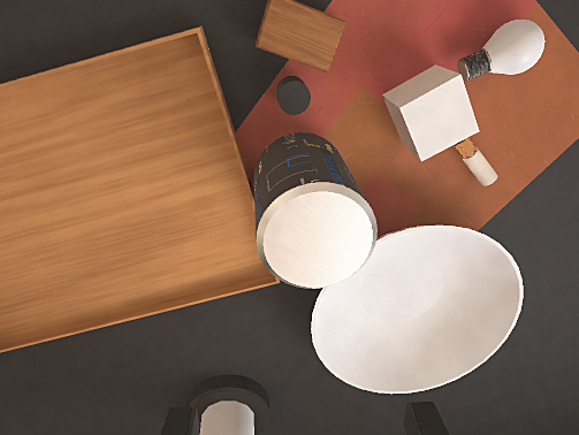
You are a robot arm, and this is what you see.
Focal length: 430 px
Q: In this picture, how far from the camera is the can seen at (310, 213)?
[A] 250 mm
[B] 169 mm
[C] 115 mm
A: A
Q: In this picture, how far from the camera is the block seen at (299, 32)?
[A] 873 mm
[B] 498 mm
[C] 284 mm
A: C
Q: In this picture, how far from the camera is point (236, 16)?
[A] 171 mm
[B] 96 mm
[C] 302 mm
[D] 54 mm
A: C
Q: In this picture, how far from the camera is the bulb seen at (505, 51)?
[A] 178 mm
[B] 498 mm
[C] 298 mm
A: C
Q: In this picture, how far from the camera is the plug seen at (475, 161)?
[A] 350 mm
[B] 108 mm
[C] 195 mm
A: A
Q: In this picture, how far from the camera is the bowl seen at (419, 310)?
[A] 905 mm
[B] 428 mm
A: B
